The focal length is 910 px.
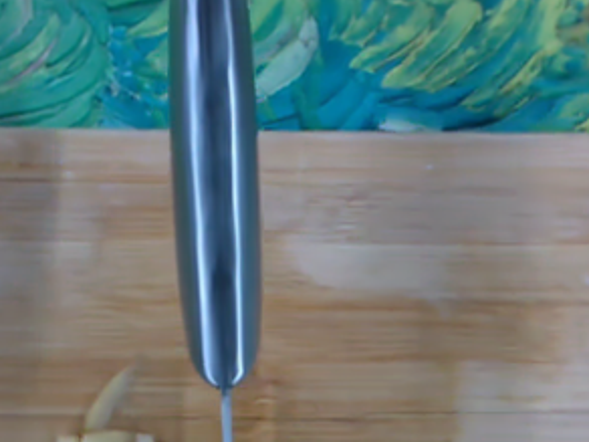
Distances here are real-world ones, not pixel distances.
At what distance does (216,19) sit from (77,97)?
17.0 cm

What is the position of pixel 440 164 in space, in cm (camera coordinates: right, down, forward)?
(4.0, -1.7, 31.9)

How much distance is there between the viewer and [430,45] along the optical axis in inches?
13.24

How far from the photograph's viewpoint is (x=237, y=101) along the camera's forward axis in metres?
0.171

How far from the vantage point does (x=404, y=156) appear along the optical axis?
0.319 meters

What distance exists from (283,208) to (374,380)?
5.5cm

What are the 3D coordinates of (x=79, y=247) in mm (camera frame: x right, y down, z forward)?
(-62, 6, 314)

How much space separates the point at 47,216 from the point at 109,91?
0.141 ft

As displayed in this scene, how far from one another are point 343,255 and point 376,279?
0.011 meters

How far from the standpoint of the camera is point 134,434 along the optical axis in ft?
1.016

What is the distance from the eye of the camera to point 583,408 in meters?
0.316

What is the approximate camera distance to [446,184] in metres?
0.319

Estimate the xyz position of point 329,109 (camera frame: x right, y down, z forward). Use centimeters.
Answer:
(0.9, -3.4, 33.2)

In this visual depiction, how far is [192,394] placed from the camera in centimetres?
31.2

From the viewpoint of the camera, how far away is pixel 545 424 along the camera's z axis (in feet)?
1.033

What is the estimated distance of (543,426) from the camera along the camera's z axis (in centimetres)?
31.5

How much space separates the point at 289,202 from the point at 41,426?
0.310 ft

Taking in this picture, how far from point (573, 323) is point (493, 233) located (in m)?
0.034
